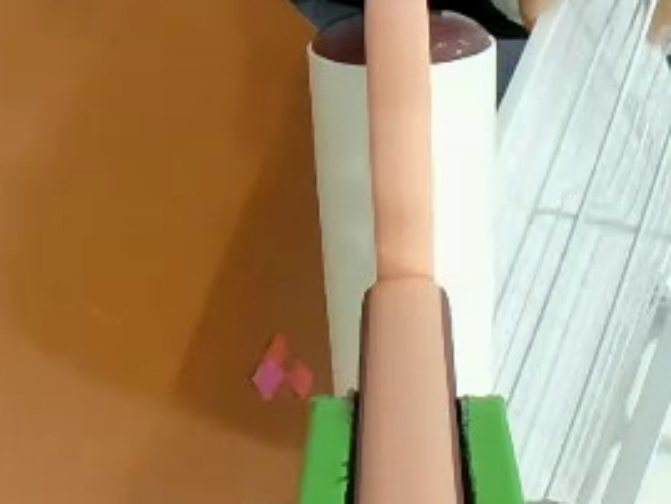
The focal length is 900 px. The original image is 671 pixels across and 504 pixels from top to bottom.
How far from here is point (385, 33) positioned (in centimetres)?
15.1

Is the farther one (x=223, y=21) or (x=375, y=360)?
(x=223, y=21)

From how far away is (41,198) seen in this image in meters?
0.442

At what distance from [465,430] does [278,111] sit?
453 mm

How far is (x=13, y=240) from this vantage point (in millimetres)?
434

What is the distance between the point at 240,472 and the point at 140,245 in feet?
0.615

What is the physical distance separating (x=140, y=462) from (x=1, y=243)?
0.169 m

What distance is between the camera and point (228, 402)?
0.580 metres

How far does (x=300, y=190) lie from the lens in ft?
1.966

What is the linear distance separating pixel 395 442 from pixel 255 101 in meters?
0.447

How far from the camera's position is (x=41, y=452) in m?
0.468

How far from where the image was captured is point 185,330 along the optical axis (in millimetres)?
540

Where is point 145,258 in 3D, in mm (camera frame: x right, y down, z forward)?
(-107, 4, 505)

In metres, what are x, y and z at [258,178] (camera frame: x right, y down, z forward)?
(-0.049, -0.046, 0.563)

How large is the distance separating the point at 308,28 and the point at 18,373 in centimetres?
28.1

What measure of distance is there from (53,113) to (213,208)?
12.9 centimetres

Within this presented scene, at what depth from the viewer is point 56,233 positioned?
0.454m

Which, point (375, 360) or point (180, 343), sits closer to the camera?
point (375, 360)

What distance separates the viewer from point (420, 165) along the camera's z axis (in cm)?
15.3

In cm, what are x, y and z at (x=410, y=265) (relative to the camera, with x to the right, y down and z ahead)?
(1.3, 0.2, 15.5)
